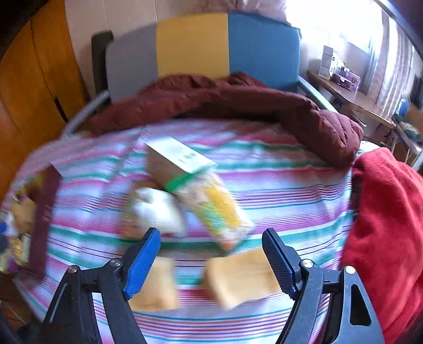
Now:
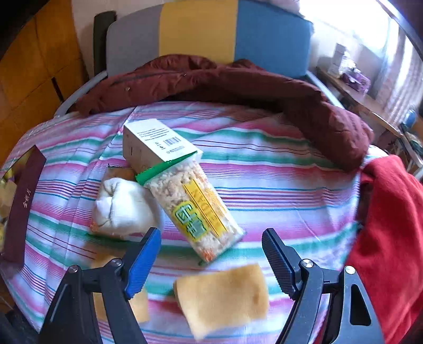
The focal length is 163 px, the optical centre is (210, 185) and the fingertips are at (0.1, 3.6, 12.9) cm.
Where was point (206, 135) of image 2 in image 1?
[214, 149]
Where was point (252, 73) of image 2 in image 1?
[250, 91]
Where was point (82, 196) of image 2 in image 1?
[108, 208]
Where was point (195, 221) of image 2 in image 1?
[216, 218]
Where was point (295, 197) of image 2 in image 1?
[295, 194]
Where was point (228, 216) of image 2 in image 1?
[240, 213]
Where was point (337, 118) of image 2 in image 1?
[326, 123]
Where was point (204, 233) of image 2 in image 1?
[224, 227]
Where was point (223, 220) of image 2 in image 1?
[237, 217]
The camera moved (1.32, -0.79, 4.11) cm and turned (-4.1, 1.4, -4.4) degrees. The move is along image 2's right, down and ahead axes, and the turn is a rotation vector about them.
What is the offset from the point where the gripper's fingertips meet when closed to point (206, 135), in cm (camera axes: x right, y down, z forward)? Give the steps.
In image 1: (214, 149)
Lens distortion: small
Corrected for the turn = (214, 149) rotated by (4.1, -1.4, 4.4) degrees = (213, 137)
Disparity in x = 213 − 206 = 7 px, too small to triangulate
Depth by eye ≈ 25.0 cm
Right of the camera ≈ -0.7 cm
Down from the camera ≈ -7.9 cm
Offset = (right, down, depth) − fingertips = (-0.7, -7.9, 25.0) − (0.1, 3.6, 12.9) = (-0.8, -11.5, 12.1) cm
Between the fingers? no
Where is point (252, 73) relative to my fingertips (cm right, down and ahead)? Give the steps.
In image 1: (250, 91)
Lens distortion: too large to triangulate
Depth by eye ≈ 23.4 cm
Right of the camera ≈ 7.4 cm
Down from the camera ≈ -19.9 cm
Offset = (right, down, depth) − fingertips = (7.4, -19.9, 23.4) − (0.1, 3.6, 12.9) = (7.3, -23.5, 10.5) cm
Between the fingers? no
